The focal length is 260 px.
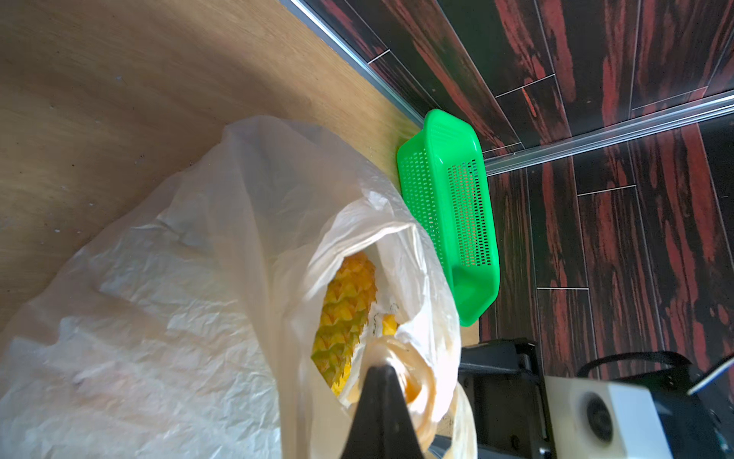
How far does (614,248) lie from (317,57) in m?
0.741

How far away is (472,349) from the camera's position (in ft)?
0.557

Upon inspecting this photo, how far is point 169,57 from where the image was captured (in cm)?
25.1

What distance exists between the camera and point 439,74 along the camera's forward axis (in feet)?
1.637

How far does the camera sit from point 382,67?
0.490 m

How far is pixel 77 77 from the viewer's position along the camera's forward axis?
0.203 m

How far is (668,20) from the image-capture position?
1.247 ft

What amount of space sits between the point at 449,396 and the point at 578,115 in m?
0.715

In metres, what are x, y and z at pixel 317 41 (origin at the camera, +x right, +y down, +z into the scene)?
(-0.090, -0.275, 0.397)

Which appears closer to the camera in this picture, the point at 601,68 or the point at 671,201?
the point at 601,68

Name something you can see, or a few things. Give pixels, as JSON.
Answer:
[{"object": "pineapple", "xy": [345, 310]}]

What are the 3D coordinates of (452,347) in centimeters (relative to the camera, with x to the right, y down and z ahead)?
(3.6, 5.0, 12.0)

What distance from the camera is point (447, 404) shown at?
11.8 cm

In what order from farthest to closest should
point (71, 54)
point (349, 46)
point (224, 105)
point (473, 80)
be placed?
point (473, 80) → point (349, 46) → point (224, 105) → point (71, 54)

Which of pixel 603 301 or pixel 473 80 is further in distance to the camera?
pixel 603 301

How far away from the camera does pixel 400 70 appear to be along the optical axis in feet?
1.621

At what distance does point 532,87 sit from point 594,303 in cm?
48.7

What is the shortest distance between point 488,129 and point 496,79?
171mm
